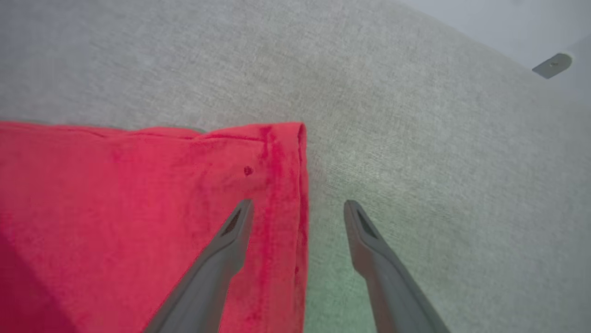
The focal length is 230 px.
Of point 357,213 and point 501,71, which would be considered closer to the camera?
point 357,213

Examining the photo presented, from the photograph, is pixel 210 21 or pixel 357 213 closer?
pixel 357 213

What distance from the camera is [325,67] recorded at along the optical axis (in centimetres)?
15.5

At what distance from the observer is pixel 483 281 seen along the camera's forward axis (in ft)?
0.465

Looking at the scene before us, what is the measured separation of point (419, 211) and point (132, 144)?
0.567 feet

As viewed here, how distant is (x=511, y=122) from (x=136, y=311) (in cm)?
27.6

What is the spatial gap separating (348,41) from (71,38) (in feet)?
0.599

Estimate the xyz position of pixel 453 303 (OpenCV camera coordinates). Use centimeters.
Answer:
(9.9, 8.5, 13.7)

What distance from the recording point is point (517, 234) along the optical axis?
0.499 ft

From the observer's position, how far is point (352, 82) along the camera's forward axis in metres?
0.156

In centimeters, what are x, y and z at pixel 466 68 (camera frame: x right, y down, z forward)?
(13.7, -7.7, 17.6)

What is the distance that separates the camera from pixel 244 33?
0.500 feet

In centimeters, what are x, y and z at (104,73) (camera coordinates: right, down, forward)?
(-11.5, -5.6, 13.4)

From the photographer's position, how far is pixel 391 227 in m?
0.139

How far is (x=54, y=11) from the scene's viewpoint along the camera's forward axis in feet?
0.454

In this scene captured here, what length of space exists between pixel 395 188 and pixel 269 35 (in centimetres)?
13.2

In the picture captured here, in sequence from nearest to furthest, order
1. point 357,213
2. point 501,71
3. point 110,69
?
point 357,213
point 110,69
point 501,71

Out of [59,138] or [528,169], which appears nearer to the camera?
[59,138]

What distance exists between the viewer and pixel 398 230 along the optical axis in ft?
0.457

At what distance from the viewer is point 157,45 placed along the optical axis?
5.60 inches

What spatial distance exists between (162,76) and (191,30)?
0.038 metres

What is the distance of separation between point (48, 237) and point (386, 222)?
0.185 meters

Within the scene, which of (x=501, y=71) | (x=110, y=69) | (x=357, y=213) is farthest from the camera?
(x=501, y=71)
